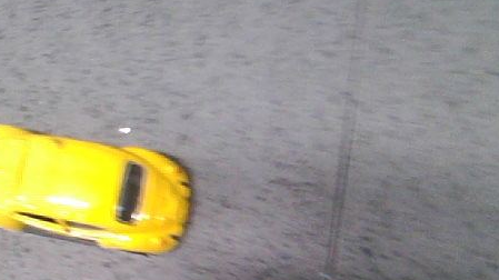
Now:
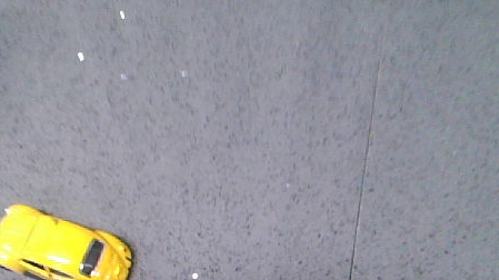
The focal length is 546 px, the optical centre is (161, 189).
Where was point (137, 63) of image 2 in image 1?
out of view
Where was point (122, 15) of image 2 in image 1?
out of view
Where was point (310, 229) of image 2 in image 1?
[291, 53]
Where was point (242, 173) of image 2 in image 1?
out of view
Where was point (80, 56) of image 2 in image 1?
out of view
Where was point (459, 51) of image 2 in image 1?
out of view
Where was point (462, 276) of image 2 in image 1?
out of view
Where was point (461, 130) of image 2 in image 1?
out of view
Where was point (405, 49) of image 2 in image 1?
out of view
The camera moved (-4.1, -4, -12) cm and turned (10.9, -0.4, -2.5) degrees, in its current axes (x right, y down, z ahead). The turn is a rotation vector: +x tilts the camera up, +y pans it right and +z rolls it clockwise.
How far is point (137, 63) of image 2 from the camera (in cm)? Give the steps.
Same point in image 1: out of view, so can't triangulate
Depth by eye ≈ 47.7 cm
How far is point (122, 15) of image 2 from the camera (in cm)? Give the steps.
Same point in image 1: out of view, so can't triangulate
Depth by eye ≈ 50.2 cm
